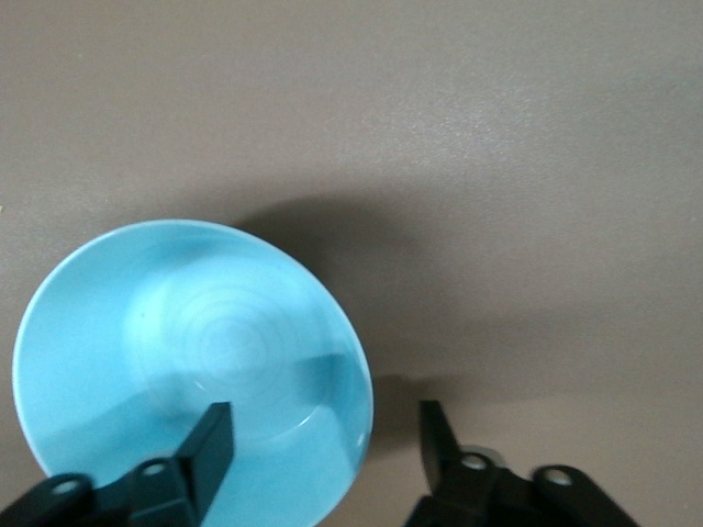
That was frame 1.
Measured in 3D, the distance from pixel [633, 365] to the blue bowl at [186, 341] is 0.19m.
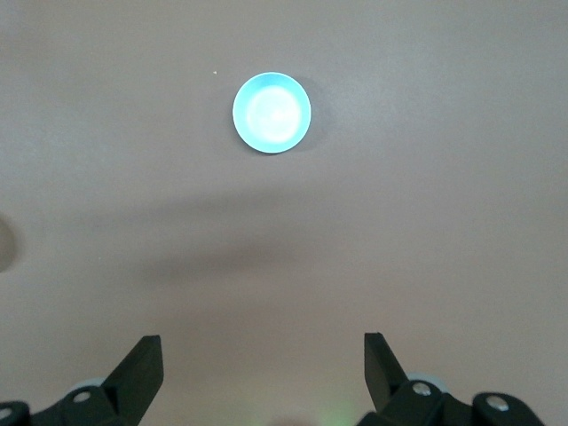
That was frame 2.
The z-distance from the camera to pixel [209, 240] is 0.61m.
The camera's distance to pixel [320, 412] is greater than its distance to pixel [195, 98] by 0.11m.
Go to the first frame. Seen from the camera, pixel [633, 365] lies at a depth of 0.17m.
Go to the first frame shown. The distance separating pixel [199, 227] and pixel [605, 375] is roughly 0.17m.
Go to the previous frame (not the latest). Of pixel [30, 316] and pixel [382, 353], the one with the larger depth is pixel [382, 353].
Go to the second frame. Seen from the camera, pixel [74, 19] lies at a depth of 0.54m.
